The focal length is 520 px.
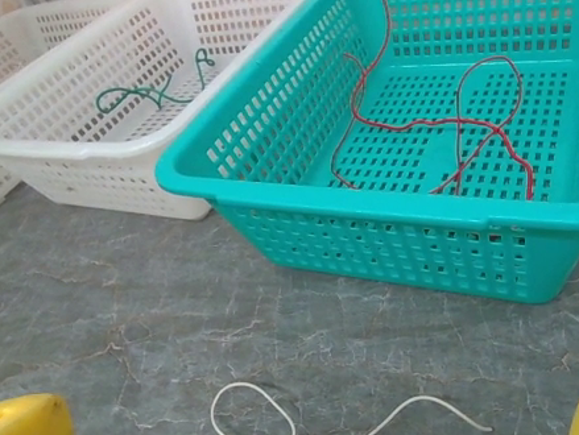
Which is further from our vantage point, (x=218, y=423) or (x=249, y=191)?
(x=218, y=423)

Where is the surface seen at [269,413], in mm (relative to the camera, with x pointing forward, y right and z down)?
(289, -11, 110)

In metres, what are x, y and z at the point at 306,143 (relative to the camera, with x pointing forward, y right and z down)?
(0.427, 0.015, -0.061)

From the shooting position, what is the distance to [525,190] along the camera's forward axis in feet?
1.152

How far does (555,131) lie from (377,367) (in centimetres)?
24.1

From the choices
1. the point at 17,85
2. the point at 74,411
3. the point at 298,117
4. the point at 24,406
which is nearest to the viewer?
the point at 24,406

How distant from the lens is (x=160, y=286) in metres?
0.394

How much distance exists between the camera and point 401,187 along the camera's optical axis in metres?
0.391

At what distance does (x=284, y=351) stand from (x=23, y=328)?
0.719 ft

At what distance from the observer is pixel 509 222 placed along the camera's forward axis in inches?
8.04

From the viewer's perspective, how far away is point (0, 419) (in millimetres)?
82

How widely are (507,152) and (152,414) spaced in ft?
1.015

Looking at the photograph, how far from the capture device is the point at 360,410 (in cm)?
27.4

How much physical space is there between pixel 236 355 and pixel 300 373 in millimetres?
46

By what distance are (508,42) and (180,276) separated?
14.22 inches

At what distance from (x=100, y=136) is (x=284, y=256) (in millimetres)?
325

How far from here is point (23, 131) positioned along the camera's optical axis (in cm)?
51.2

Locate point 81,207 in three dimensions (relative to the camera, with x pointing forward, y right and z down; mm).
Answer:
(513, -202, -9)

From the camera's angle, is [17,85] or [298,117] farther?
[17,85]

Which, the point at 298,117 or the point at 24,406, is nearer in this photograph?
the point at 24,406

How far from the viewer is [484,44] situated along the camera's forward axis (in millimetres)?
481

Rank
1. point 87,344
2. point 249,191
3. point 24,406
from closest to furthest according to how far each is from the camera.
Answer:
point 24,406, point 249,191, point 87,344

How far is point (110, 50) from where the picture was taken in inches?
23.36
